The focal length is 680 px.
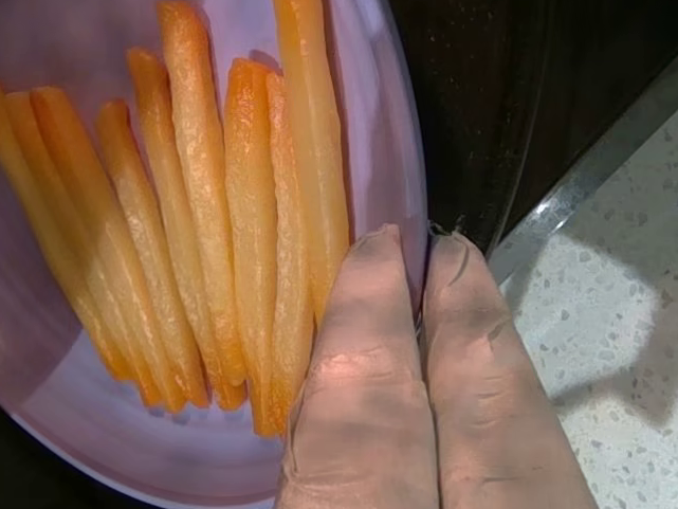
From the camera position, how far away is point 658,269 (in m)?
0.164

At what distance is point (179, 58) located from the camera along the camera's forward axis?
0.152 metres

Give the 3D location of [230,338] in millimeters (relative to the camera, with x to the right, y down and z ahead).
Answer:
(-26, 20, 159)

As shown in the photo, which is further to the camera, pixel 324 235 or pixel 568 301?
pixel 568 301

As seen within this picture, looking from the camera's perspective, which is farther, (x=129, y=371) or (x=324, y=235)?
(x=129, y=371)

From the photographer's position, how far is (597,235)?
0.567 ft

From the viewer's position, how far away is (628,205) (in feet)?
0.545

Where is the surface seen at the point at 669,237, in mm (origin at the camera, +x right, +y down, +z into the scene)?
(78, -4, 161)

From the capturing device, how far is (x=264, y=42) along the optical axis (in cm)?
14.4

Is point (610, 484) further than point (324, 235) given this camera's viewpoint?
Yes

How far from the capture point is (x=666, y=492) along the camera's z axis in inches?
6.82

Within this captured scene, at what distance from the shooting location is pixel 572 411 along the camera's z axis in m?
0.187

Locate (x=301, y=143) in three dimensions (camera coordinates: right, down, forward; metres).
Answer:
(-0.007, -0.021, 0.131)

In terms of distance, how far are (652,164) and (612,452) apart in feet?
0.257

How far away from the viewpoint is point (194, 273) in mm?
163

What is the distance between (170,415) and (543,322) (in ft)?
0.347

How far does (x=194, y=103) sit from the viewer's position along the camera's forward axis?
15.2cm

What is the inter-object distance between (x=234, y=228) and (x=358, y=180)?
0.036 m

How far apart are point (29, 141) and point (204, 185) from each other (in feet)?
0.167

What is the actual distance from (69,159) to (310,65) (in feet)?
0.248
